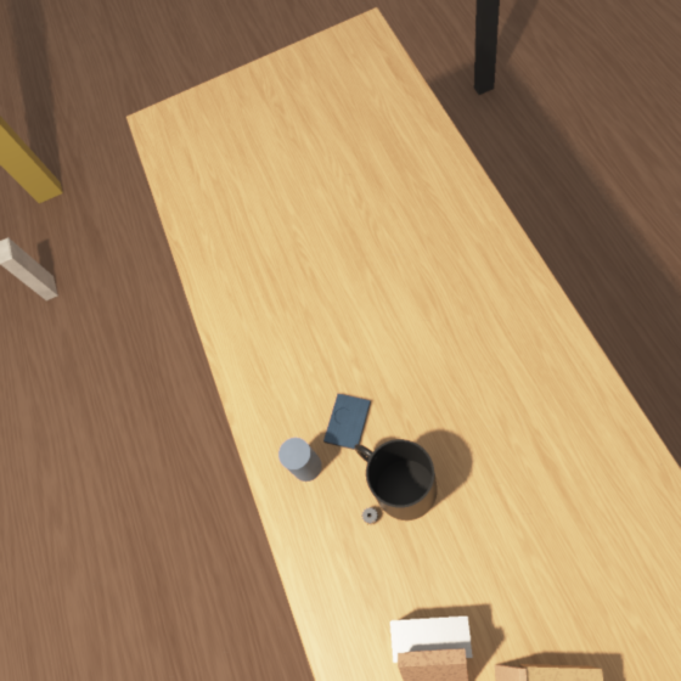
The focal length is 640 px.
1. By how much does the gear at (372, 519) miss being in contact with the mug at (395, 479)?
About 0.8 cm
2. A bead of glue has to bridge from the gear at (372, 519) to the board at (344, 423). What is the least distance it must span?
About 8.7 cm
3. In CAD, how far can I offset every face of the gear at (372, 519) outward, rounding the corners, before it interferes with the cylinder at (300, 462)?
About 8.8 cm
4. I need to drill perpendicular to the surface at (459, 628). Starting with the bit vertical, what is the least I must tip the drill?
About 0 degrees
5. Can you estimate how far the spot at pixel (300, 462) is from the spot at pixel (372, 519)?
About 13.1 cm
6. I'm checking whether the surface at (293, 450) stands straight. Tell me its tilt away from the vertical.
About 90 degrees
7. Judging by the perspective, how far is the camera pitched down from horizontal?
About 64 degrees
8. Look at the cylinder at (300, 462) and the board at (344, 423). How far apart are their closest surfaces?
About 2.1 cm
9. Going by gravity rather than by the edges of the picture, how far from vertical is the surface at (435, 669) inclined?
About 19 degrees
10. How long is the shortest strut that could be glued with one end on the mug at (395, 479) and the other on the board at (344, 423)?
About 2.9 cm
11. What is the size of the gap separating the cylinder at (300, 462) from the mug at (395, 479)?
About 5.9 cm
